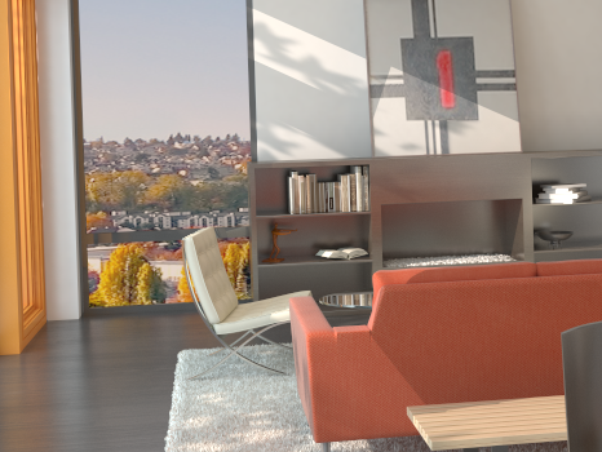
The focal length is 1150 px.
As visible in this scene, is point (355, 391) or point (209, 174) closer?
point (355, 391)

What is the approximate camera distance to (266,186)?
29.7ft

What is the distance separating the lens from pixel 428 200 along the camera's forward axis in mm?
8624

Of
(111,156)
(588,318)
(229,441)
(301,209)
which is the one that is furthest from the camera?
(111,156)

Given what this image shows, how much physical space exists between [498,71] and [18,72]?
367cm

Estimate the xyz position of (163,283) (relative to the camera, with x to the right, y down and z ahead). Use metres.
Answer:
(-1.08, 0.45, 9.28)

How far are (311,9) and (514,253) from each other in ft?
8.27

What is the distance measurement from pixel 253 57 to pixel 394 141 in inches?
52.3

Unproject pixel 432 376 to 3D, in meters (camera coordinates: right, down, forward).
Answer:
(0.52, 0.59, 4.52)

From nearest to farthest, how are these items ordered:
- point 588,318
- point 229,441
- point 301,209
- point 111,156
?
point 588,318 → point 229,441 → point 301,209 → point 111,156

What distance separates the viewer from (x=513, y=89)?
9.00 m

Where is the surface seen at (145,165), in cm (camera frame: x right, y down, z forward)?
(-122, -48, 919)

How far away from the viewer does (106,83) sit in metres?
9.11

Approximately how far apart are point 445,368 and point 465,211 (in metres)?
4.26

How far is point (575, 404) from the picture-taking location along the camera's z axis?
246 cm

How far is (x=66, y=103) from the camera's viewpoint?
8.90 m

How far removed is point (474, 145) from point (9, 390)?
4072mm

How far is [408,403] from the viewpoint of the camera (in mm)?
4544

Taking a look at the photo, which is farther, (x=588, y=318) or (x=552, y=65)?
(x=552, y=65)

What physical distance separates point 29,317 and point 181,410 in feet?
9.71

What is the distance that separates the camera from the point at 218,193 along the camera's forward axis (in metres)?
9.25

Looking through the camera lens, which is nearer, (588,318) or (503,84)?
(588,318)

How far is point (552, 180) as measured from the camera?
30.3 ft
